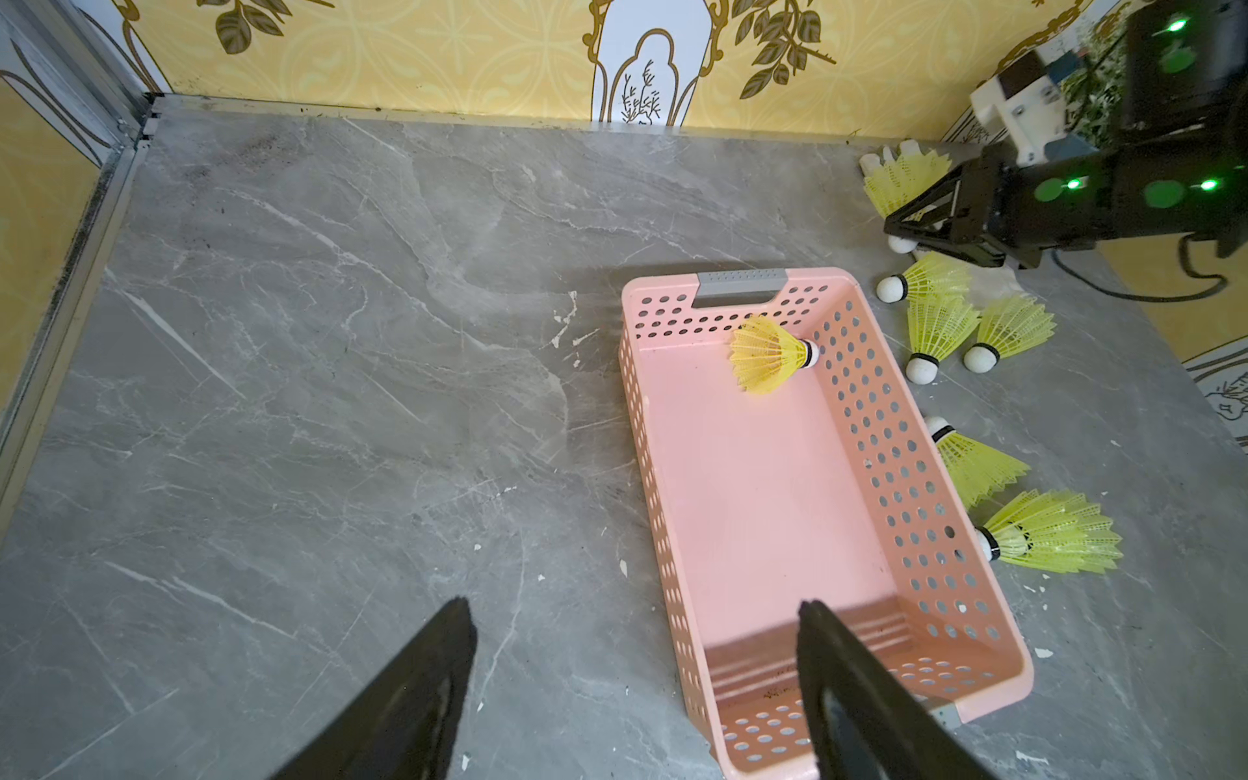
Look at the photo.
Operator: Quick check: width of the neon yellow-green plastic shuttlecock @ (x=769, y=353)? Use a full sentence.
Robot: Width-wise, the neon yellow-green plastic shuttlecock @ (x=769, y=353) comes in at 5.9 cm.
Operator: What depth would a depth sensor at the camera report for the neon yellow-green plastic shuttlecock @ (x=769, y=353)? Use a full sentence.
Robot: Along the camera's viewing axis, the neon yellow-green plastic shuttlecock @ (x=769, y=353) is 38.3 cm out.
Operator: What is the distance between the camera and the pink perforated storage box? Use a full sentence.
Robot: From where the picture was taken, the pink perforated storage box is about 37.1 cm away.
